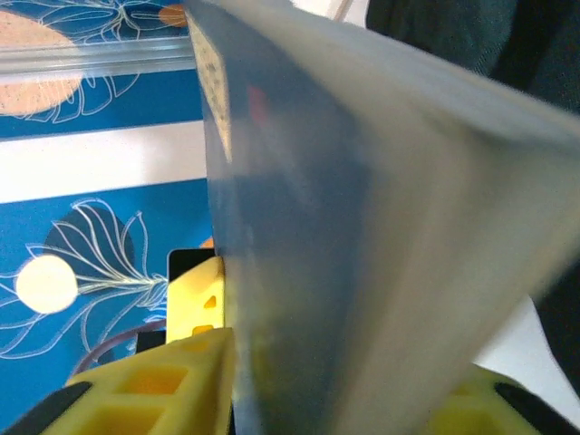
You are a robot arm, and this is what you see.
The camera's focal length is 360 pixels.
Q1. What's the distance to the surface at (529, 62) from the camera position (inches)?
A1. Its depth is about 6.2 inches.

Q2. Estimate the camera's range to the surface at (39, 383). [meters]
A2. 0.621 meters.

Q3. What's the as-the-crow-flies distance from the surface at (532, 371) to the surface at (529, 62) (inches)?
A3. ~9.2 inches

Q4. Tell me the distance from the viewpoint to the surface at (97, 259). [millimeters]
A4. The surface at (97, 259) sits about 637 millimeters away.

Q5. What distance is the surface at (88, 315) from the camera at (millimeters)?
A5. Roughly 634 millimeters.

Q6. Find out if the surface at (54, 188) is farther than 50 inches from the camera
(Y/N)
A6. N

